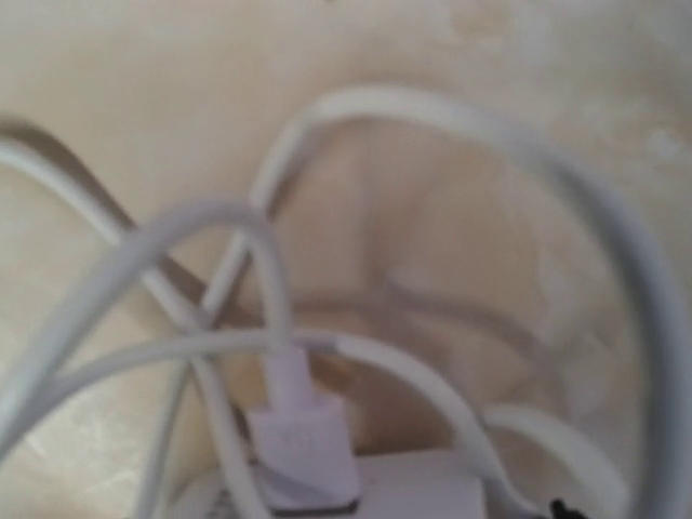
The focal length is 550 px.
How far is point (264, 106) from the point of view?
0.09 metres

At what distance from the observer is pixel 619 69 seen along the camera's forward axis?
0.09 meters

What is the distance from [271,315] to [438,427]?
0.04m

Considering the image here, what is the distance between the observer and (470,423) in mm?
95

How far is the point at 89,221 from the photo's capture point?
0.09 meters

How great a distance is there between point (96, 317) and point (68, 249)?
0.52 inches

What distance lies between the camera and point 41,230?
93mm

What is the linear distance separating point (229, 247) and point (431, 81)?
44 mm

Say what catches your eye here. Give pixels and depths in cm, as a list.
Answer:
- white charger [351,487]: 7.7 cm

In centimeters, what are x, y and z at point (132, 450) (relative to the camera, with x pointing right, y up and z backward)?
(-4.0, -3.6, -9.8)

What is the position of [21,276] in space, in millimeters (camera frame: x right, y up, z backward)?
(-60, -3, -94)

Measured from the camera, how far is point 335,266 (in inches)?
3.69

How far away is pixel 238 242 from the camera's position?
9.2 centimetres

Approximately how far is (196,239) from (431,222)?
0.04 m

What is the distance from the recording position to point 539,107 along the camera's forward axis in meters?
0.09
